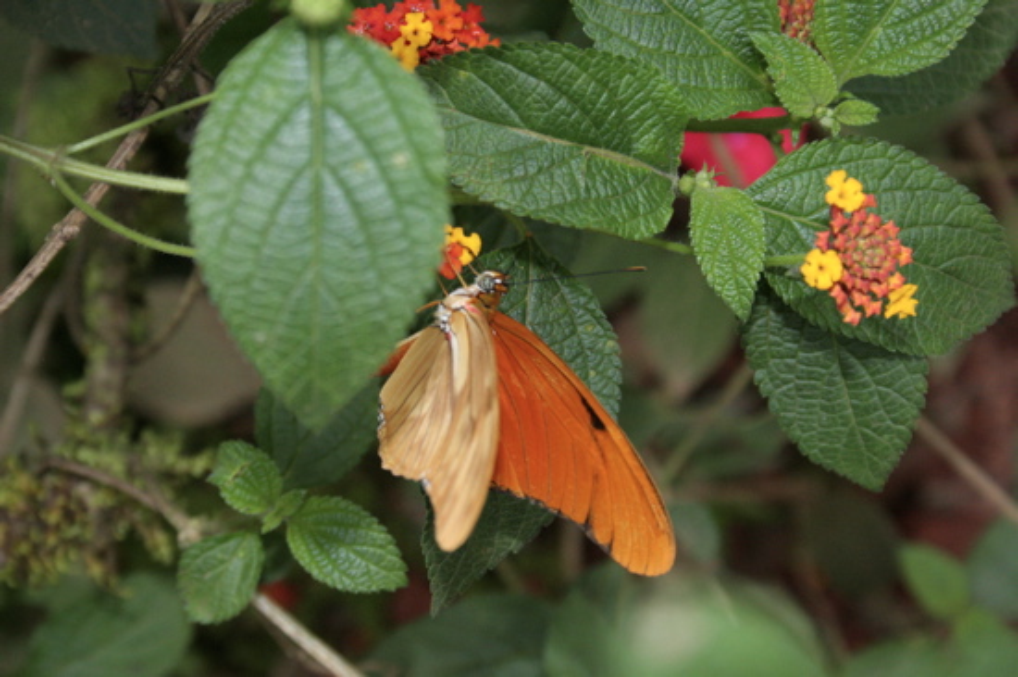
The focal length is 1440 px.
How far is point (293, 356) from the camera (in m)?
0.217
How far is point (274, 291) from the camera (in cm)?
21.6
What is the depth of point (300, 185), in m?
0.218
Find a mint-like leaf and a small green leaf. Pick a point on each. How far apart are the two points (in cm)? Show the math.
Mint-like leaf: pixel (345, 546), depth ≈ 28.6 cm
Small green leaf: pixel (317, 208), depth ≈ 21.7 cm
Offset across the image ≈ 6.1 cm
Depth offset = 28.6 - 21.7 = 6.9 cm
Straight-line distance = √(offset across the image² + depth offset²) = √(6.1² + 6.9²) = 9.2 cm
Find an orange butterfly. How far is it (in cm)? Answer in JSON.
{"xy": [515, 433], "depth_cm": 26.4}
